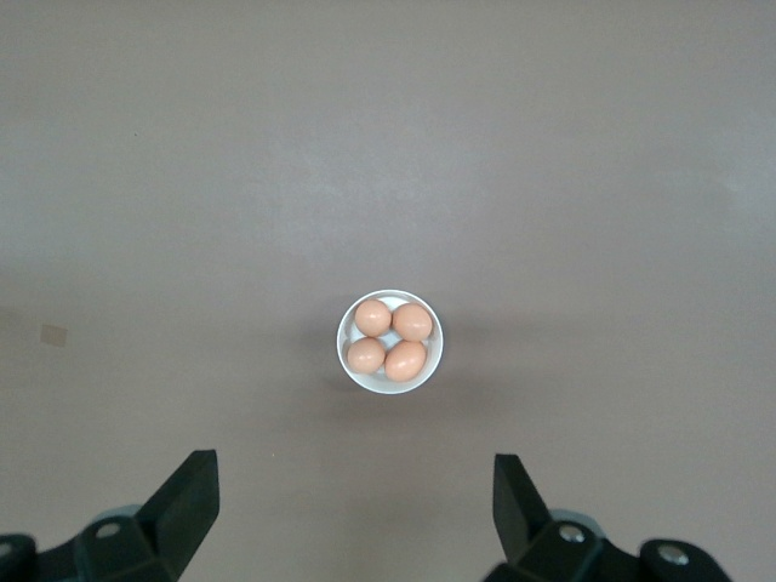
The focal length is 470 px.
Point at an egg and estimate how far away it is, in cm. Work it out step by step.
Position in the image: (405, 360)
Edge pixels: (405, 341), (405, 381)
Size in the image = 381 - 341 = 40 px
True size ≈ 4.5 cm
Depth = focal length * true size / size in the image = 470 * 4.5 / 40 = 52.9 cm
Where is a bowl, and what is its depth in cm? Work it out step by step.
Position in the image: (394, 297)
Edge pixels: (337, 341), (443, 341)
Size in the image = 443 - 337 = 106 px
True size ≈ 12.1 cm
Depth = focal length * true size / size in the image = 470 * 12.1 / 106 = 53.7 cm
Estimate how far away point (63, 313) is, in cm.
56.3
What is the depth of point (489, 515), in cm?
60.2
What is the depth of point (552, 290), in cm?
57.6
